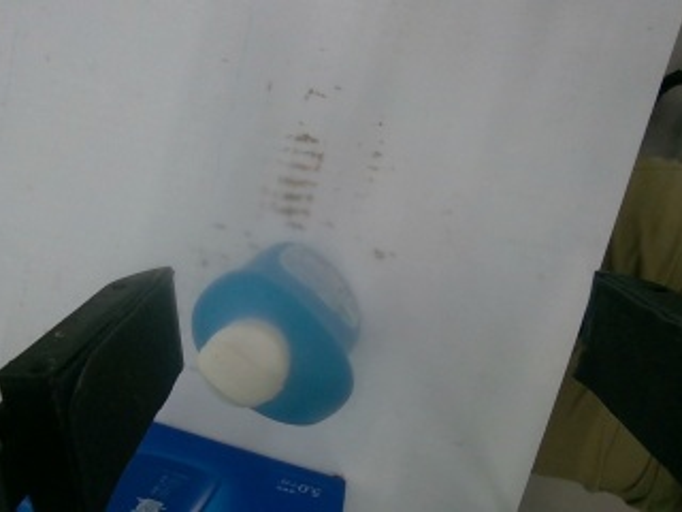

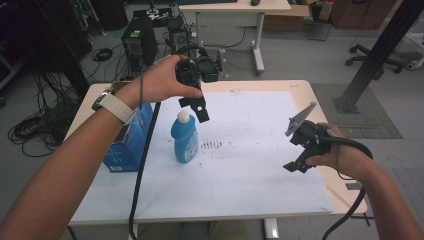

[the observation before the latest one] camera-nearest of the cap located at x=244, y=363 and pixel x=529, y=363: cap located at x=244, y=363
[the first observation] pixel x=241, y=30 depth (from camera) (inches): 13.6
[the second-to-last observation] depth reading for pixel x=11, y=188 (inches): 14.5
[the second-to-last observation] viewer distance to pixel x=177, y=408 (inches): 14.9
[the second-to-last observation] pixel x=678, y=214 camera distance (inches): 17.6
